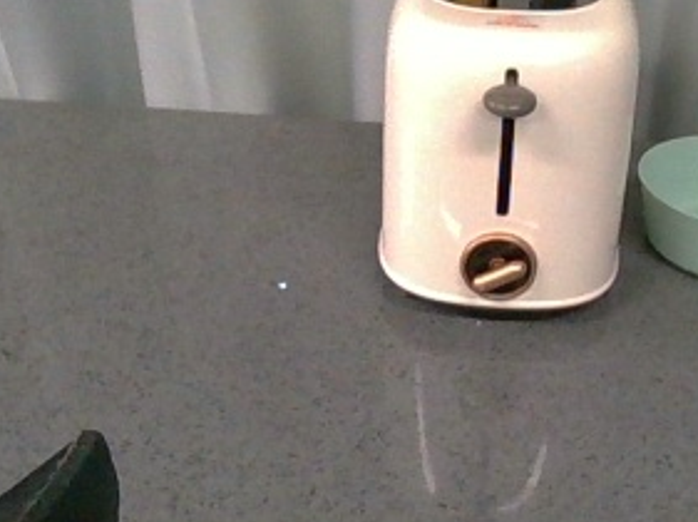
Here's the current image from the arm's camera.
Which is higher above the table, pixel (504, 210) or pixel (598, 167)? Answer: Pixel (598, 167).
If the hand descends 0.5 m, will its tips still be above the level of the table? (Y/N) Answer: N.
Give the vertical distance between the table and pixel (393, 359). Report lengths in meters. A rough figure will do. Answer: 0.00 m.
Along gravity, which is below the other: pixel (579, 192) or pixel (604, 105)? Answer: Pixel (579, 192).
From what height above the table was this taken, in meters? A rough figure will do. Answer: 0.31 m.
